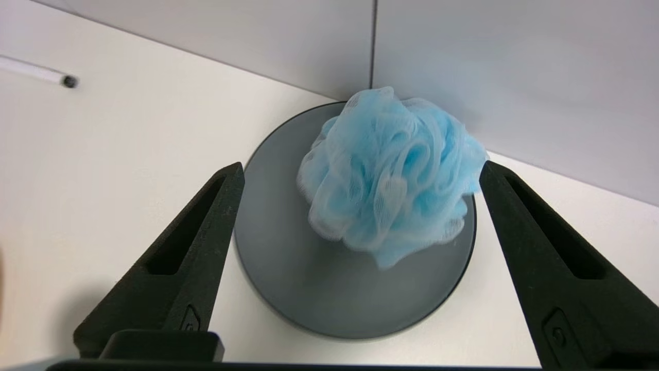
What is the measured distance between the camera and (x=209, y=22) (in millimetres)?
351

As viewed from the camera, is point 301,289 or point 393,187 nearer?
point 393,187

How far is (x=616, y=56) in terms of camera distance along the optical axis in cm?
20.8

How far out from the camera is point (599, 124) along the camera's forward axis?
10.53 inches

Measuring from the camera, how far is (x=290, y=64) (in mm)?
364

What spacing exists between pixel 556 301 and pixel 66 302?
1.337 ft

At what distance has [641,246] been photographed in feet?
1.075

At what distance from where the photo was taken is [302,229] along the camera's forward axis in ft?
1.106

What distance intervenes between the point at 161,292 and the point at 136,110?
40.3cm

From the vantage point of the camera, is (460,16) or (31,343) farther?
(31,343)

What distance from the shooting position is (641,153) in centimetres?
27.9

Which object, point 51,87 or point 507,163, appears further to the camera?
point 51,87

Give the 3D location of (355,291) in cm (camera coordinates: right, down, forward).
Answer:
(2.2, 9.5, 31.3)

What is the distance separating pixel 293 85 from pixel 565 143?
11.48 inches

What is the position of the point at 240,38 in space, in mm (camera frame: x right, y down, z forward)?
(-98, -162, 357)

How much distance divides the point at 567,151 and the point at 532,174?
0.047m

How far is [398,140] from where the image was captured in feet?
0.854
